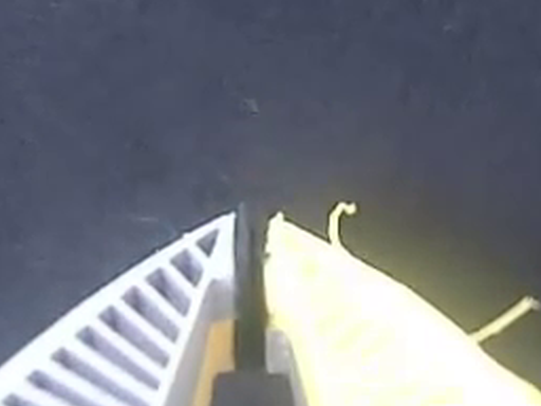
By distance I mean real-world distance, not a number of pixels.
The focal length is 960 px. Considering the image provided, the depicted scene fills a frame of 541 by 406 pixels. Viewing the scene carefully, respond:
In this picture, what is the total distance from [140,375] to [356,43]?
0.275ft

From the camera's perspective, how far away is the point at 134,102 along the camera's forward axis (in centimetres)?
16.5

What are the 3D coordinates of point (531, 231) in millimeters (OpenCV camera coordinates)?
(44, 5, 162)

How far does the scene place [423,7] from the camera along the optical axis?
170mm

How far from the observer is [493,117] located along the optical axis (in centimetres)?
16.6

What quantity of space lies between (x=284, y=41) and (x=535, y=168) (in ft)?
0.161

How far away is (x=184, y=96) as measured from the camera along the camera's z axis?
16.5cm

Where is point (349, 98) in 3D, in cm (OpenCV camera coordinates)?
(1.4, -1.8, 16.6)

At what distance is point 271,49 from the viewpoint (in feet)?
0.549

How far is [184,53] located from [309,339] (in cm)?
7.4

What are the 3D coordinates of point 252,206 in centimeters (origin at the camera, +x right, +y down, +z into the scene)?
(-0.3, 0.0, 16.2)

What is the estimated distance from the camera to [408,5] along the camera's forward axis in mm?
170

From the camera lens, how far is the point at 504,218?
162 millimetres

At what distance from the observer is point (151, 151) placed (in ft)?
0.535

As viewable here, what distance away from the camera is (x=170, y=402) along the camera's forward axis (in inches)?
3.91

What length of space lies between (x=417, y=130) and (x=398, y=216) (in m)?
0.016

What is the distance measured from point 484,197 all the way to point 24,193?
77mm

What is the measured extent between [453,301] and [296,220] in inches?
1.14
